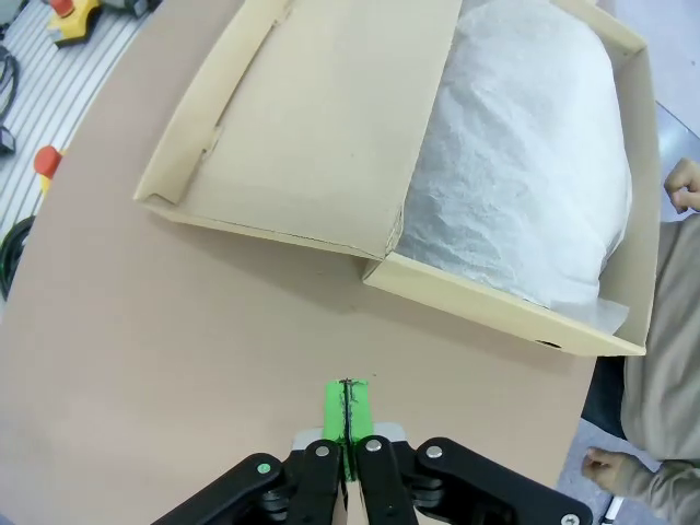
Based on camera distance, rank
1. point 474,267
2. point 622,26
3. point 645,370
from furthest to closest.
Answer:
point 645,370, point 622,26, point 474,267

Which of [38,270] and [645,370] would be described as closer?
[38,270]

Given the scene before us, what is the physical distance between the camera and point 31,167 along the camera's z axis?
0.45 metres

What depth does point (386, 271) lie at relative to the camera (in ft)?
0.83

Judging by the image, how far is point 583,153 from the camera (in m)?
0.26

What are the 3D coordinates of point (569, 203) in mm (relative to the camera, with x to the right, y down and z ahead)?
(161, -50, 257)

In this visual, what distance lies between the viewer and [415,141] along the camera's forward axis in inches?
9.27

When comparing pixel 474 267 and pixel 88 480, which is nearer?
pixel 474 267

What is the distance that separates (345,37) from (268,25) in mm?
120

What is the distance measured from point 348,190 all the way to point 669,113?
2552 mm

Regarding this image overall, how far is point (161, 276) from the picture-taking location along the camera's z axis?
0.32 metres

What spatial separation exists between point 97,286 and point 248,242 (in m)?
0.15

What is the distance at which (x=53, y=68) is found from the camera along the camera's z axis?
0.49m

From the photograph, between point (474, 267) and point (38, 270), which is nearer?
point (474, 267)

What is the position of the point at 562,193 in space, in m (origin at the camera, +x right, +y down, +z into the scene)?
(0.156, -0.058, 0.258)

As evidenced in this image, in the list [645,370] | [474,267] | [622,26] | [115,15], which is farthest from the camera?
[115,15]

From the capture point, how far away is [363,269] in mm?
340

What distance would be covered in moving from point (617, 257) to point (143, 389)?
1.421 ft

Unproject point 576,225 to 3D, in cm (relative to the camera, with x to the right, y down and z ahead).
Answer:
(16.7, -3.4, 25.7)

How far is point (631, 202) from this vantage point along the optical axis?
0.29 meters

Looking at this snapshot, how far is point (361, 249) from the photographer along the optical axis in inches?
8.78

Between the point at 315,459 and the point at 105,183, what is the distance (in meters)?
0.35

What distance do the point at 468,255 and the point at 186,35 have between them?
0.38 m
